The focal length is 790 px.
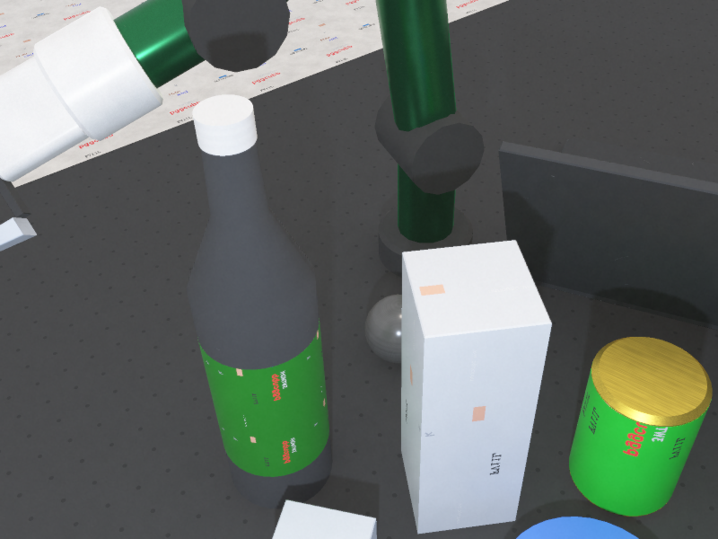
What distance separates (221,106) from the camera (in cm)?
39.6

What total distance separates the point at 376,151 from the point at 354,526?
1.635 feet

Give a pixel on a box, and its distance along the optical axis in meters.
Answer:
[468,381], 0.444 meters

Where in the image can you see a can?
(637, 424)

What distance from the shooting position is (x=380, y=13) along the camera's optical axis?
0.585 m

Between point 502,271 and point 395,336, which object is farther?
point 395,336

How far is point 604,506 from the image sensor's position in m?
0.549

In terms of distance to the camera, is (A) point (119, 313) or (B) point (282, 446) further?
(A) point (119, 313)

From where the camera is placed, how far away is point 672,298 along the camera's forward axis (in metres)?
0.655

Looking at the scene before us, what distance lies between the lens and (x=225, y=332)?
0.447 metres

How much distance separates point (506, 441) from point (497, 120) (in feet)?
1.773

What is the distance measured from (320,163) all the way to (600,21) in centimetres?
51.6

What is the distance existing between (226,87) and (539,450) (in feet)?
6.919

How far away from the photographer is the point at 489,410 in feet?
1.524

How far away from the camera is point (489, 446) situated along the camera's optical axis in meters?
0.489

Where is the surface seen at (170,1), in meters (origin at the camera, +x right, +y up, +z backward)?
(-0.122, 0.173, -0.513)

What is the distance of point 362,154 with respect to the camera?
0.899 metres

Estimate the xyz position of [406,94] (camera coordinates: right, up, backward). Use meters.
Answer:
(0.037, 0.137, -0.623)

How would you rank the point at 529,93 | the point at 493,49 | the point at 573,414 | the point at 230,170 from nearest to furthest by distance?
the point at 230,170 < the point at 573,414 < the point at 529,93 < the point at 493,49
